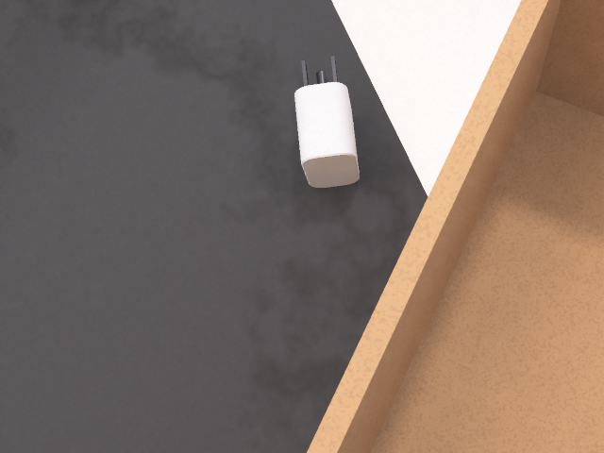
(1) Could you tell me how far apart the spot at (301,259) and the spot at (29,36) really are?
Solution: Taking depth into account, the spot at (301,259) and the spot at (29,36) are 17.7 centimetres apart.
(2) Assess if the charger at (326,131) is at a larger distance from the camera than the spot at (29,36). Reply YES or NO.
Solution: NO
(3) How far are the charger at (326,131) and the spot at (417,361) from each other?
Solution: The 3D distance between the charger at (326,131) and the spot at (417,361) comes to 10.1 centimetres.
